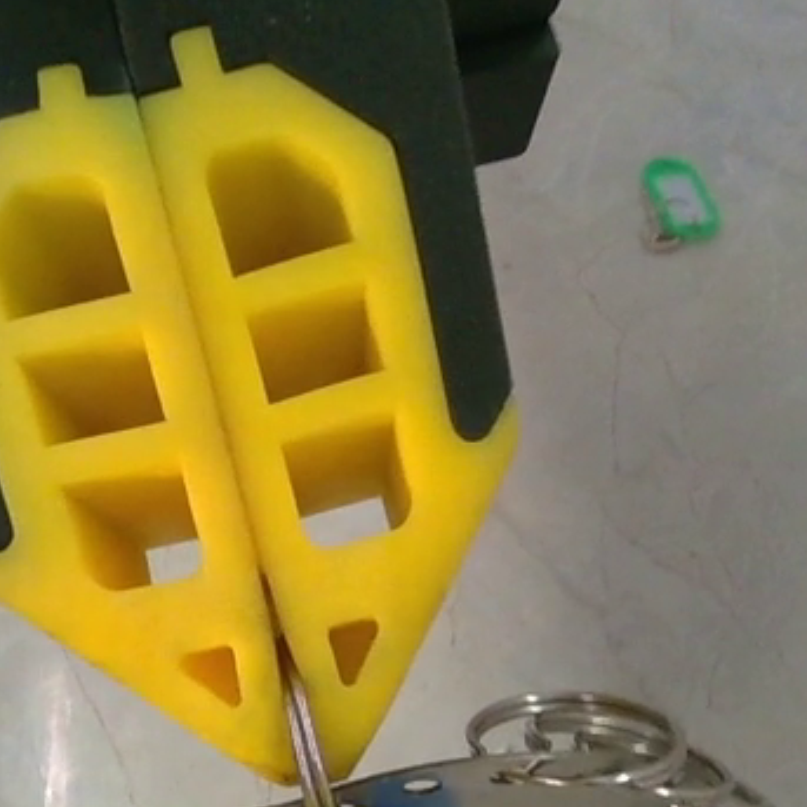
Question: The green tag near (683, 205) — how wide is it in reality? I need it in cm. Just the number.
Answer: 2.6

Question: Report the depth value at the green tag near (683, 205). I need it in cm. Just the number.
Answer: 36.5

